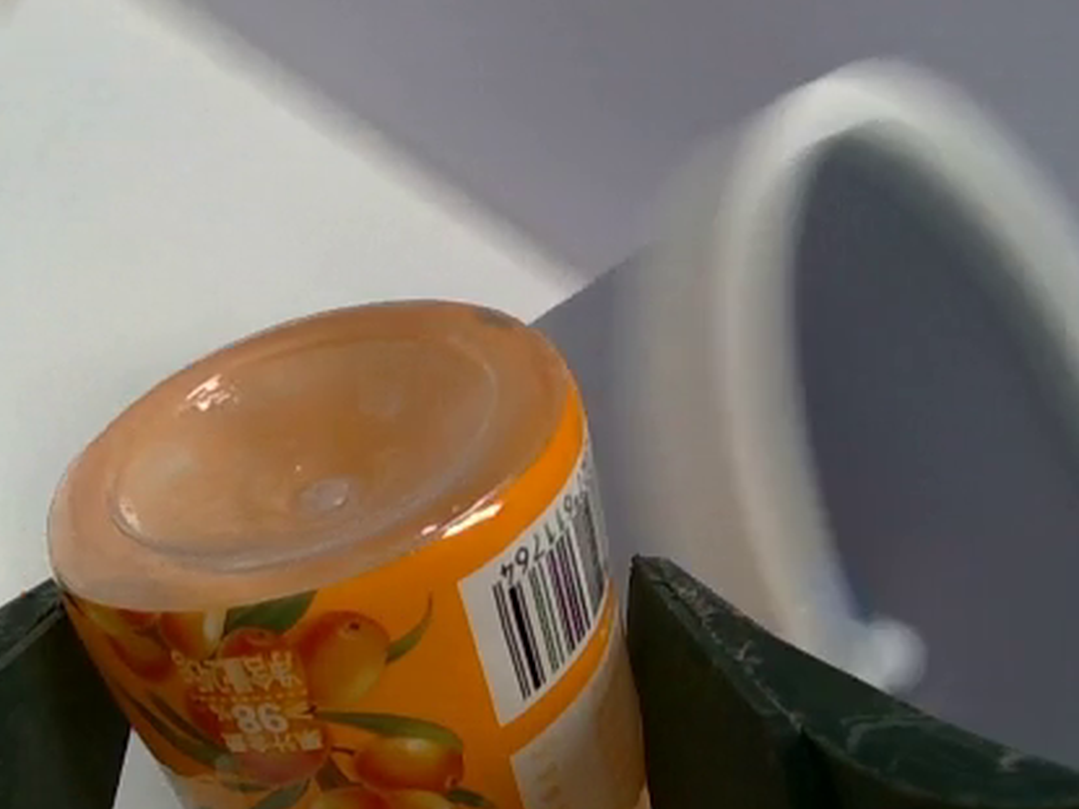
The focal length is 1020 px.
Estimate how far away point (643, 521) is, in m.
0.220
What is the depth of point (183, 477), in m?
0.117
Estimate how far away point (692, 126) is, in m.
0.505
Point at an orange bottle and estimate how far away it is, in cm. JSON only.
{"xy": [328, 555], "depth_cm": 9.6}
